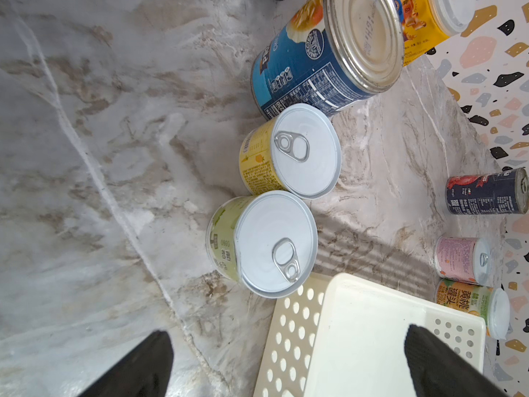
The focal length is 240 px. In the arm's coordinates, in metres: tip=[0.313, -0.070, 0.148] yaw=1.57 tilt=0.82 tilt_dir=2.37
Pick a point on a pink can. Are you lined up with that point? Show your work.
Pink can: pixel (461, 255)
Going straight down, the gripper lands at: (192, 279)
Error right in the image ~ 0.423 m
Error up in the image ~ -0.008 m (measured in the arm's xy plane; from this camera angle, the point appears above the landing spot)
Image right, in the arm's axes = (cos(yaw), sin(yaw)) = (cos(1.57), sin(1.57)) = (0.001, 1.000)
Image up, in the arm's axes = (-sin(yaw), cos(yaw)) = (-1.000, 0.001)
Move = error right * image right + error up * image up = 0.423 * (0.001, 1.000) + (-0.008) * (-1.000, 0.001) = (0.008, 0.423) m
New position = tip + move = (0.313, -0.070) + (0.008, 0.423) = (0.321, 0.353) m
Distance to move = sqrt(0.008**2 + 0.423**2) = 0.423 m
Lined up (within 0.02 m)? 0.423 >= 0.02, so no
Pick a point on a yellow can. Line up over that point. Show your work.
Yellow can: pixel (291, 149)
Going straight down, the gripper lands at: (192, 279)
Error right in the image ~ 0.056 m
Error up in the image ~ 0.097 m
Image right, in the arm's axes = (cos(yaw), sin(yaw)) = (cos(1.57), sin(1.57)) = (0.001, 1.000)
Image up, in the arm's axes = (-sin(yaw), cos(yaw)) = (-1.000, 0.001)
Move = error right * image right + error up * image up = 0.056 * (0.001, 1.000) + 0.097 * (-1.000, 0.001) = (-0.097, 0.056) m
New position = tip + move = (0.313, -0.070) + (-0.097, 0.056) = (0.216, -0.014) m
Distance to move = sqrt((-0.097)**2 + 0.056**2) = 0.112 m
Already lined up (within 0.02 m)? 0.112 >= 0.02, so no
